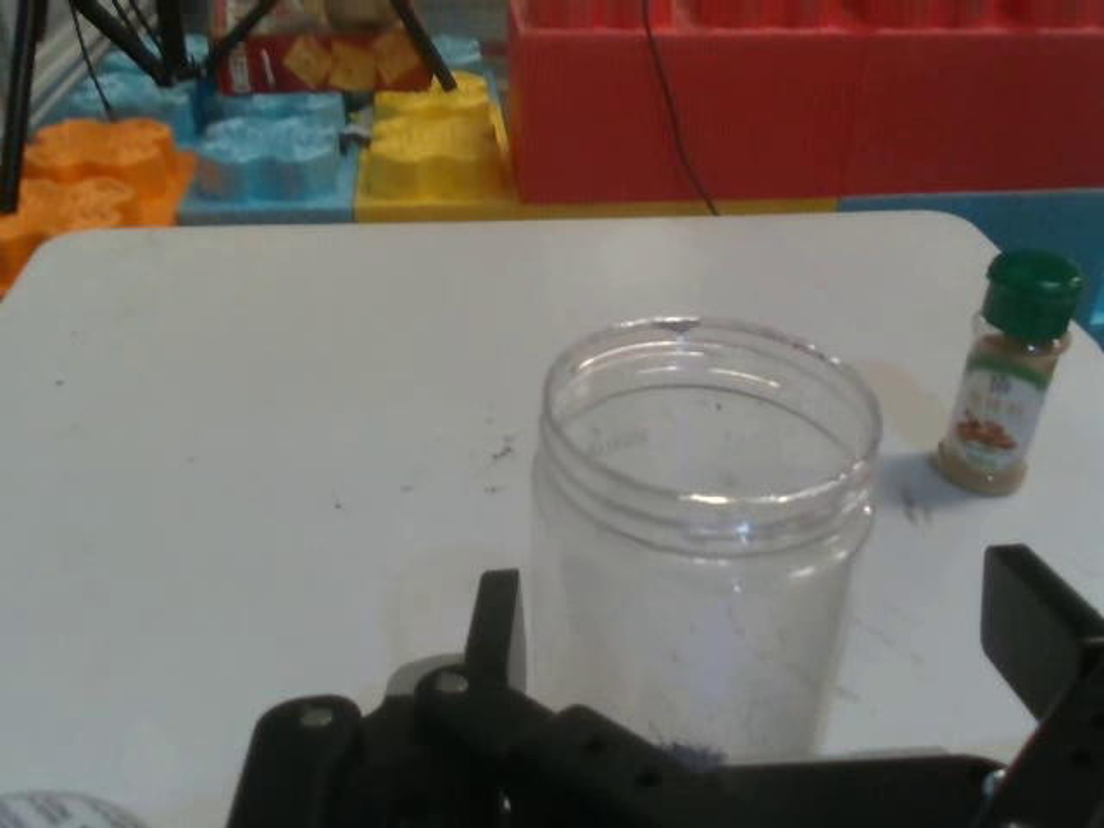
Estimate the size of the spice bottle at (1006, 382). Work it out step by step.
Actual size ≈ 10.3 cm
Opposite edges: (976, 490), (1044, 253)
Size in the image = sqrt((1044 - 976)^2 + (490 - 253)^2) = 247 px
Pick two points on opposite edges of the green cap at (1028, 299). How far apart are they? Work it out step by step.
Actual size ≈ 3.5 cm
Opposite edges: (1017, 337), (1043, 253)
Size in the image = sqrt((1043 - 1017)^2 + (337 - 253)^2) = 88 px
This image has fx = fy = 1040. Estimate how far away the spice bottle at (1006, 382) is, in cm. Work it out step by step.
Depth = focal length * actual size / size in the image = 1040 * 10.3 / 247 = 43.4 cm
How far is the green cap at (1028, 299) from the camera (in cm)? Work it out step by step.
Depth = focal length * actual size / size in the image = 1040 * 3.5 / 88 = 41.4 cm
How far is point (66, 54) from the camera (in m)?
1.10
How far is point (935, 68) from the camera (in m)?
0.91
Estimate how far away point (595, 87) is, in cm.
87.2
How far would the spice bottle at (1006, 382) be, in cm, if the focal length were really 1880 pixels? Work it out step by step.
Depth = focal length * actual size / size in the image = 1880 * 10.3 / 247 = 78.4 cm
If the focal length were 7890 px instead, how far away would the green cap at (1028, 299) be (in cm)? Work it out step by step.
Depth = focal length * actual size / size in the image = 7890 * 3.5 / 88 = 313.8 cm
